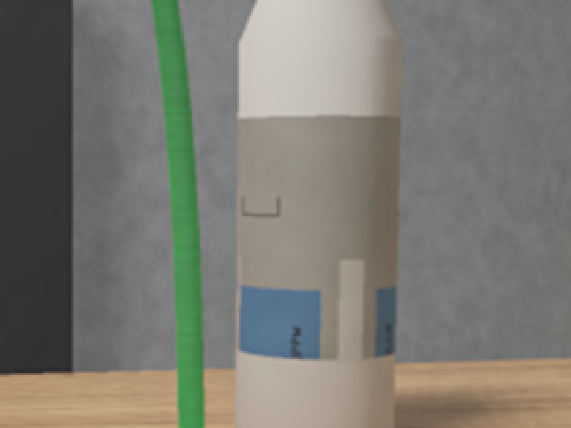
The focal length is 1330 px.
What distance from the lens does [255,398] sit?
0.624 m

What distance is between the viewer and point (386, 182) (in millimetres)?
625

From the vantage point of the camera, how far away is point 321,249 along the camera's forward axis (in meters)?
0.610

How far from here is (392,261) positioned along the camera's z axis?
24.92 inches

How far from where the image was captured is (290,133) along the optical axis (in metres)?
0.611

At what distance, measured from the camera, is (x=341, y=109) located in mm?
610
